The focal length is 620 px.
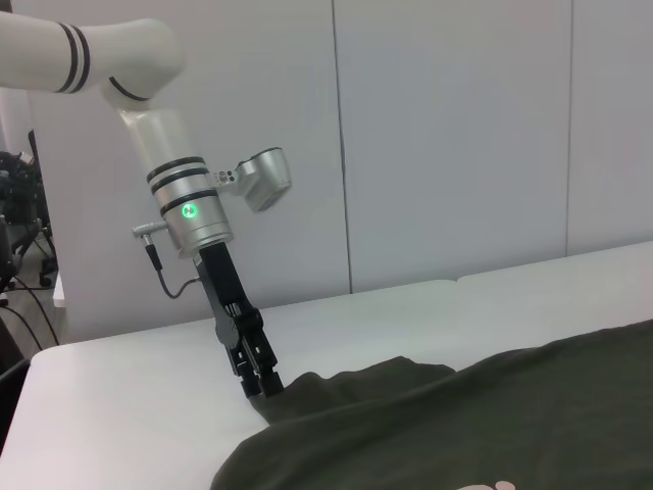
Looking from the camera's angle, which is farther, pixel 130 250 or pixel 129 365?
pixel 130 250

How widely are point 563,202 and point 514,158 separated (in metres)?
0.127

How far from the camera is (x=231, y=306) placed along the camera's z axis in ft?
1.814

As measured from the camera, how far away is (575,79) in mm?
984

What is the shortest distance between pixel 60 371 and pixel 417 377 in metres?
0.413

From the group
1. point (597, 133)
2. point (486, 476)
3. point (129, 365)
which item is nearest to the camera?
point (486, 476)

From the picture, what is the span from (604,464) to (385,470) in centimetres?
16.3

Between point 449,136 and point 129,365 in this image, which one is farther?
point 449,136

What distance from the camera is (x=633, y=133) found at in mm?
1045

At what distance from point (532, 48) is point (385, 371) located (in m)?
0.575

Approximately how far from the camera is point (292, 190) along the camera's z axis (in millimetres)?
891

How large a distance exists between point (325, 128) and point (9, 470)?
568 mm

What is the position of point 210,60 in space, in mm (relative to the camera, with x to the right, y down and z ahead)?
(-158, -243, 808)

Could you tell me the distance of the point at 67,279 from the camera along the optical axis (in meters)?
0.835

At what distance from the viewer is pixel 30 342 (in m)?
2.147

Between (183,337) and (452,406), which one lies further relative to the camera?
(183,337)

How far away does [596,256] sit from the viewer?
40.80 inches

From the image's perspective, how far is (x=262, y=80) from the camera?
83.4 cm

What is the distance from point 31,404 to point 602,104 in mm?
922

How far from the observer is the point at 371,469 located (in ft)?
1.584

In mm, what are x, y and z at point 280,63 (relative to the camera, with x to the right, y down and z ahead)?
(-70, -247, 834)

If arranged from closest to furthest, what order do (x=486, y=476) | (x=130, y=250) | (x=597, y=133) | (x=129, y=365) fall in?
(x=486, y=476) < (x=129, y=365) < (x=130, y=250) < (x=597, y=133)

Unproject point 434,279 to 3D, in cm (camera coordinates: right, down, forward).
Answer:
(16.6, 5.1, 100.3)
